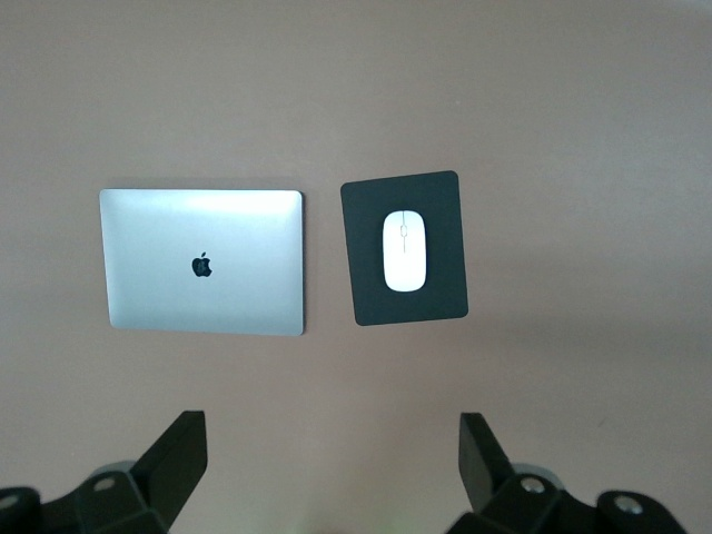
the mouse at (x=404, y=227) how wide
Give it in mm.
58mm
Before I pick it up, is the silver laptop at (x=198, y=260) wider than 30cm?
no
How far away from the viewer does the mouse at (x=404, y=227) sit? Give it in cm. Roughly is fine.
59cm
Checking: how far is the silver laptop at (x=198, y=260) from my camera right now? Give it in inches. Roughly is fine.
25in
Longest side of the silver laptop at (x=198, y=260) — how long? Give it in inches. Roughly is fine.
12in
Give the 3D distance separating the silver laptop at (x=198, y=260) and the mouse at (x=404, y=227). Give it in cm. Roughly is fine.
30cm
